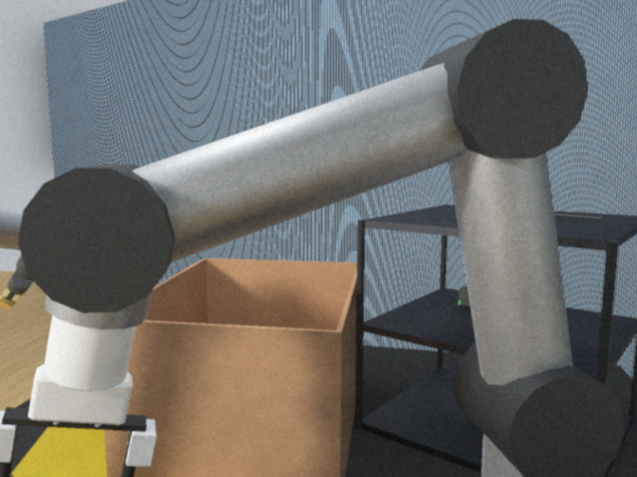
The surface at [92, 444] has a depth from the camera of 796 mm.
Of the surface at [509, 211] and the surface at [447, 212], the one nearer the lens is the surface at [509, 211].
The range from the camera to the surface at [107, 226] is 391 mm.
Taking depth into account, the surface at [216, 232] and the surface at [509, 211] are 246 mm apart.
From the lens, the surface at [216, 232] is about 436 mm away.
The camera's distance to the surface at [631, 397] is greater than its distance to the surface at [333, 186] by 446 mm.
